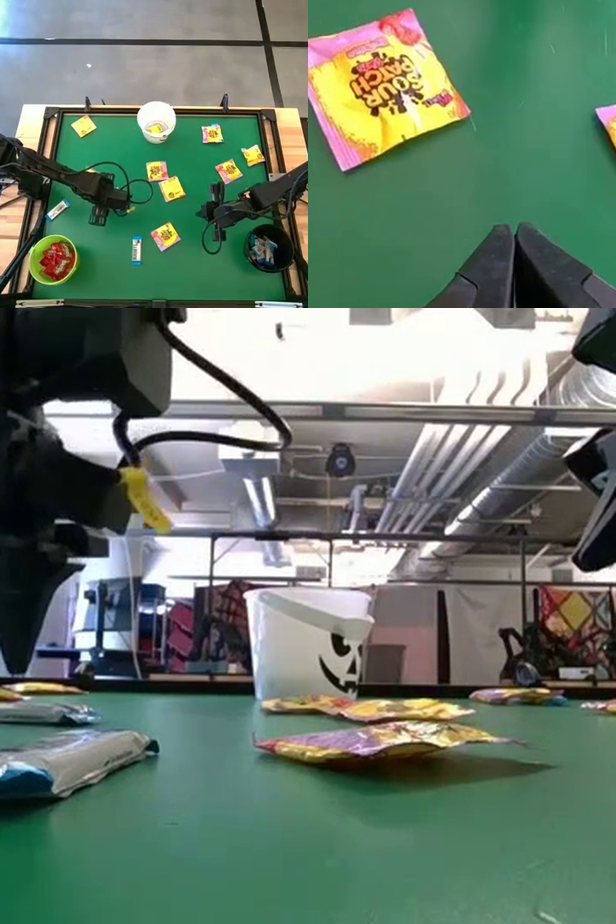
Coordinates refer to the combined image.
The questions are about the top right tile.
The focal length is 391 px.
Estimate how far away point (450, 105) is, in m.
0.217
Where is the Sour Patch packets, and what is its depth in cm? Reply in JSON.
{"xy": [374, 84], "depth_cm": 20.8}
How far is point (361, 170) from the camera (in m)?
0.200
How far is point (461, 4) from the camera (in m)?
0.250
